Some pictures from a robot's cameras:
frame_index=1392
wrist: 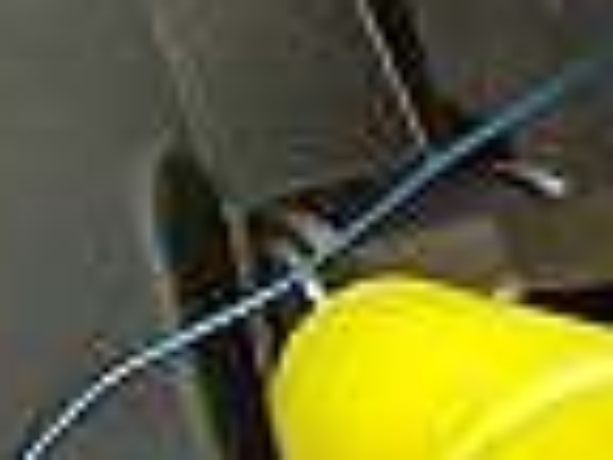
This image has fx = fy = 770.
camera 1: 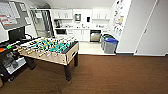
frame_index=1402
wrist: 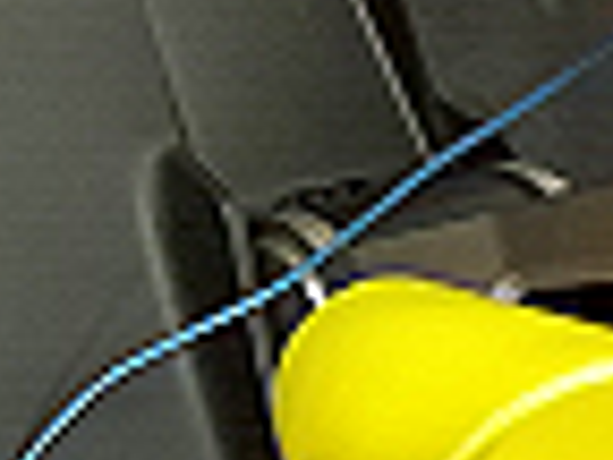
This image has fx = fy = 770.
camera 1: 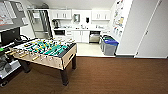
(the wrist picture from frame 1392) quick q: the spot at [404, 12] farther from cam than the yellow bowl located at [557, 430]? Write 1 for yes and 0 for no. 1
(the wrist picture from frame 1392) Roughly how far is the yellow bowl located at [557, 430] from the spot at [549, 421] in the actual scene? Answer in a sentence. The yellow bowl located at [557, 430] and the spot at [549, 421] are 2 mm apart.
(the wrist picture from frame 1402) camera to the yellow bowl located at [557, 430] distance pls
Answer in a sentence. The estimated depth of the yellow bowl located at [557, 430] from the camera is 166 mm.
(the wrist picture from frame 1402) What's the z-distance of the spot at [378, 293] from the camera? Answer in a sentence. The range from the camera to the spot at [378, 293] is 182 mm.
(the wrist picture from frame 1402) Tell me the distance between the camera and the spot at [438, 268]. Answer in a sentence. From the lens, the spot at [438, 268] is about 325 mm away.
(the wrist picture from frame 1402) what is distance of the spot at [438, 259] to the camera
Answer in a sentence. The spot at [438, 259] has a depth from the camera of 324 mm.
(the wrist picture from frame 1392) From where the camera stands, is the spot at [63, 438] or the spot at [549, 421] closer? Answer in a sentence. The spot at [63, 438] and the spot at [549, 421] differ in depth, and the closer of them is the spot at [549, 421].
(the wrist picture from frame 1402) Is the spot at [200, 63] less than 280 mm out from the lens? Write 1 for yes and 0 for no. 0
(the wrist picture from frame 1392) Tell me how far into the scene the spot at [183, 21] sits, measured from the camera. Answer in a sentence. The photo places the spot at [183, 21] at a depth of 498 mm.
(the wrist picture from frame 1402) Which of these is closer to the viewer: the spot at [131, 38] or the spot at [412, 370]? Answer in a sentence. Between the spot at [131, 38] and the spot at [412, 370], the one closer to the camera is the spot at [412, 370].
